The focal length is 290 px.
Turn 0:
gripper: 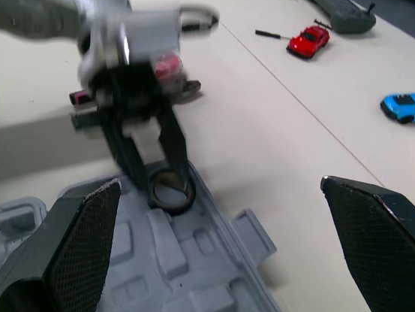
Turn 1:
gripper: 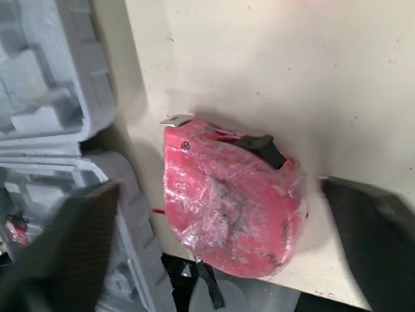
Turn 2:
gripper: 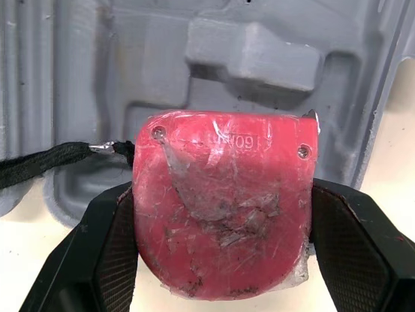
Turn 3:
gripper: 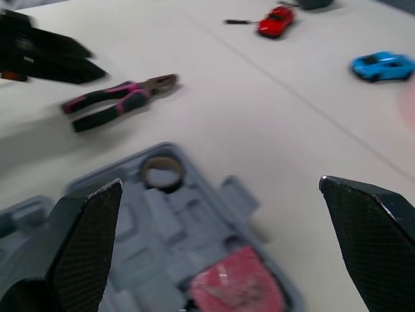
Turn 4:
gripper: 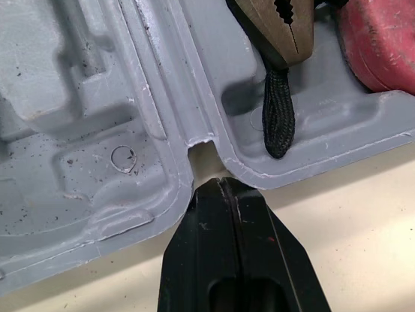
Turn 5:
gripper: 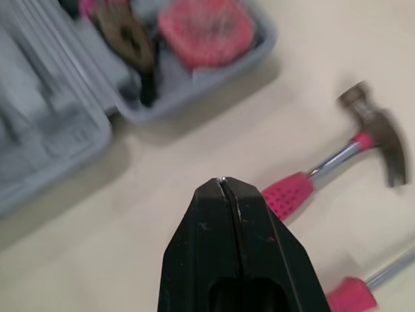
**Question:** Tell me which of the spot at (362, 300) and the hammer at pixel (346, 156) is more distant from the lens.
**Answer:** hammer at pixel (346, 156)

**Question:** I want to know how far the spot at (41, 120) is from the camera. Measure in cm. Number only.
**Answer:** 17.3

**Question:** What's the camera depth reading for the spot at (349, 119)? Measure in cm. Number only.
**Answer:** 21.2

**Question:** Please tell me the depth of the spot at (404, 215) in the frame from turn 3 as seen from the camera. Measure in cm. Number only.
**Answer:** 6.9

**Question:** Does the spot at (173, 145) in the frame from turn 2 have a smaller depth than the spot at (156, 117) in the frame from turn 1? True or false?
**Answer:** true

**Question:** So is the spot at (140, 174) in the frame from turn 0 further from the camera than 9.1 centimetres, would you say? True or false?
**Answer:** true

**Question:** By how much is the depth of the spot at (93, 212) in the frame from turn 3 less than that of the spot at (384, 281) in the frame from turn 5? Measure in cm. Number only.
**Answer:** 10.4

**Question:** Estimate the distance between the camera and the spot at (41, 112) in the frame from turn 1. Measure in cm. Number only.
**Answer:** 16.1

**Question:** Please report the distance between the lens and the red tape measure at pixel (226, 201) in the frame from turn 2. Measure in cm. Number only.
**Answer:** 8.5

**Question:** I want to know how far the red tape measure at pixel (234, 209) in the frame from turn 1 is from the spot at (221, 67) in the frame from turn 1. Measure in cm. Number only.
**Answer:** 5.1

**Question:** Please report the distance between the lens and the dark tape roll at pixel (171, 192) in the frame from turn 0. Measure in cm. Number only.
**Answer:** 26.5

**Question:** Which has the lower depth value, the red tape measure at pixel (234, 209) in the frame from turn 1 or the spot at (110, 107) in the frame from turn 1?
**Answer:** red tape measure at pixel (234, 209) in the frame from turn 1

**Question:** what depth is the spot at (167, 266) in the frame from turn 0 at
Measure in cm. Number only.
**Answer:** 21.7

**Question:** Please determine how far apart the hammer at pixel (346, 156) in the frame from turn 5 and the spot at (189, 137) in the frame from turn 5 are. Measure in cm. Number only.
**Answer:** 10.4

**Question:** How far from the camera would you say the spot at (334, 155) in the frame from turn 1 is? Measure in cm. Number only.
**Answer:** 9.8

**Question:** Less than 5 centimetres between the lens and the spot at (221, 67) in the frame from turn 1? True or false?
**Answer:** false

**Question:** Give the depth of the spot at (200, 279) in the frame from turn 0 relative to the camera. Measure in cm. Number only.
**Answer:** 21.6

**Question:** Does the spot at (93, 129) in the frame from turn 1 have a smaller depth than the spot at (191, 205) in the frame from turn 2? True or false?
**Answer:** false

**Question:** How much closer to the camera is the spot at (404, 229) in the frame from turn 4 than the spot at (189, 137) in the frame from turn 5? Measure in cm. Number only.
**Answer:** 8.2

